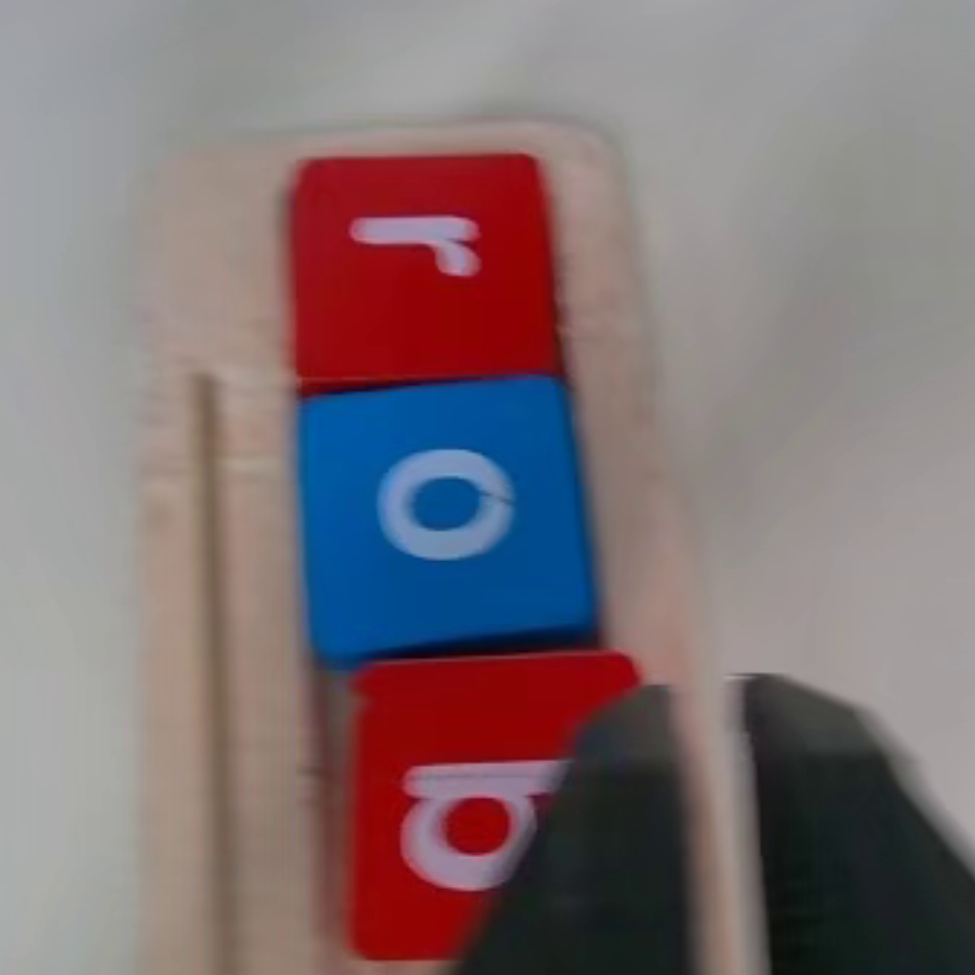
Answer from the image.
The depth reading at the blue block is 4.9 inches.
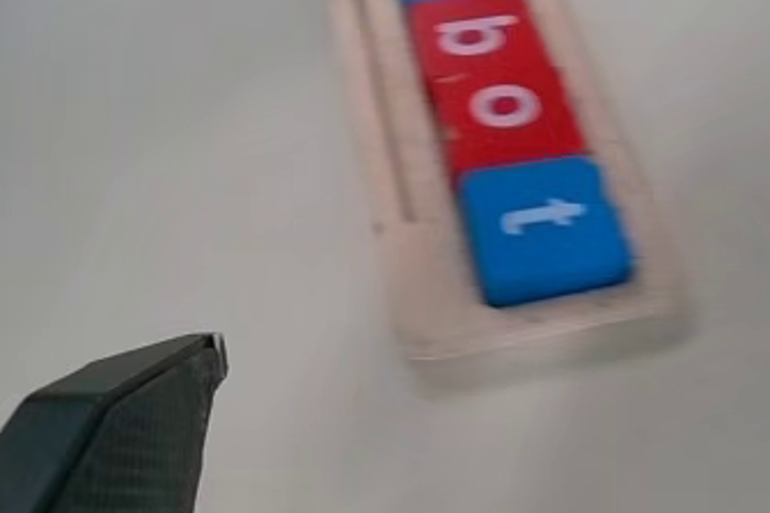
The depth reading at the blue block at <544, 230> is 7.8 inches.
